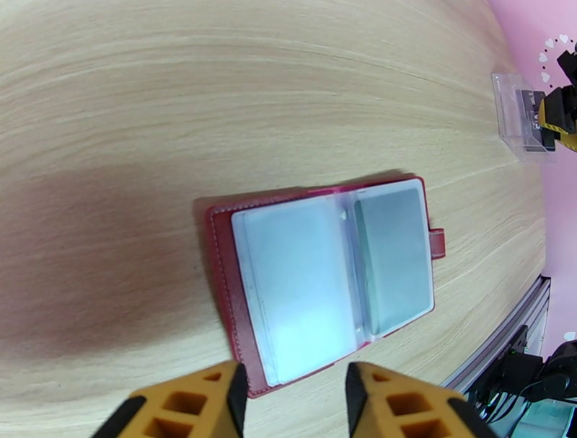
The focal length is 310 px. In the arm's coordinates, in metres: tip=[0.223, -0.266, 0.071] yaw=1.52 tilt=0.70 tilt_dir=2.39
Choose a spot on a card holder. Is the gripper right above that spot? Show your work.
Card holder: at (324, 274)
Where the gripper would land: (238, 328)
Error right in the image ~ 0.048 m
Error up in the image ~ 0.025 m
Image right, in the arm's axes = (cos(yaw), sin(yaw)) = (cos(1.52), sin(1.52)) = (0.051, 0.999)
Image up, in the arm's axes = (-sin(yaw), cos(yaw)) = (-0.999, 0.051)
Move = error right * image right + error up * image up = 0.048 * (0.051, 0.999) + 0.025 * (-0.999, 0.051) = (-0.023, 0.049) m
New position = tip + move = (0.223, -0.266) + (-0.023, 0.049) = (0.200, -0.217) m
Length of the move = sqrt((-0.023)**2 + 0.049**2) = 0.054 m
Lined up (within 0.02 m)? 0.054 >= 0.02, so no
